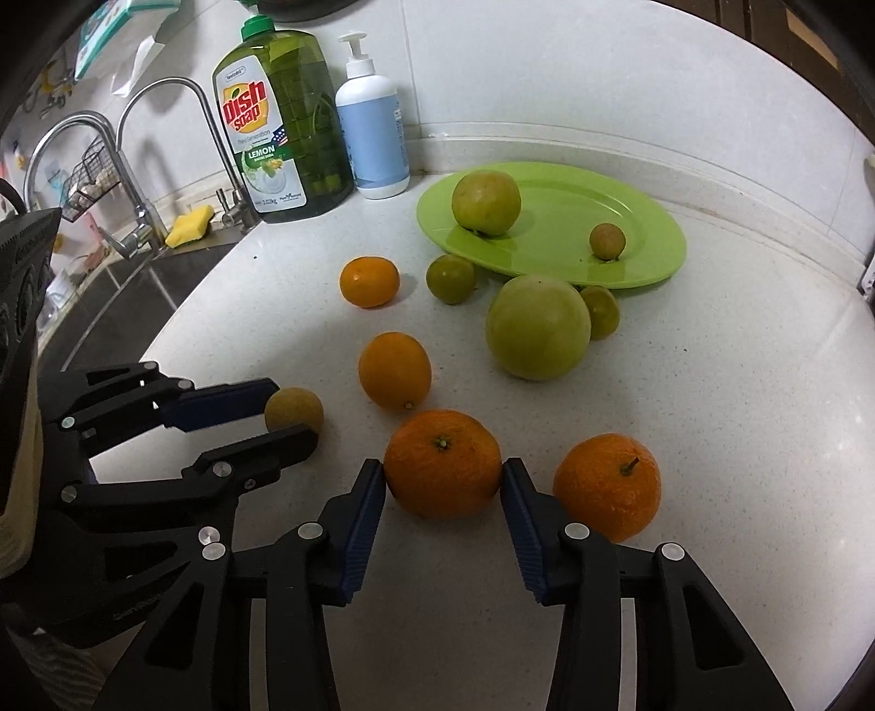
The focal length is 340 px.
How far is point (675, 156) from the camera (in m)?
0.247
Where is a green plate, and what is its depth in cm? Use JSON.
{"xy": [566, 200], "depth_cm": 26.6}
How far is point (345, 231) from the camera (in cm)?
27.6
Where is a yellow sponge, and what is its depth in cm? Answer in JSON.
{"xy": [190, 228], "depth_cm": 37.9}
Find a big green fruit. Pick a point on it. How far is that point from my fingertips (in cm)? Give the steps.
Where the fingertips would meet: pixel (444, 468), depth ~ 12.9 cm
Big green fruit: pixel (539, 317), depth ~ 13.3 cm
Forward = object depth - fingertip depth = 13.3 - 12.9 = 0.4 cm
Right of the fingertips ~ 3.9 cm
Down from the fingertips ~ -6.1 cm
Straight-line distance = sqrt(forward**2 + right**2 + down**2) = sqrt(0.4**2 + 3.9**2 + (-6.1)**2) = 7.3 cm
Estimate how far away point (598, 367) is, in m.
0.161
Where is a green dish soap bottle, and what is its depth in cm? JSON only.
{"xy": [287, 141], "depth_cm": 23.5}
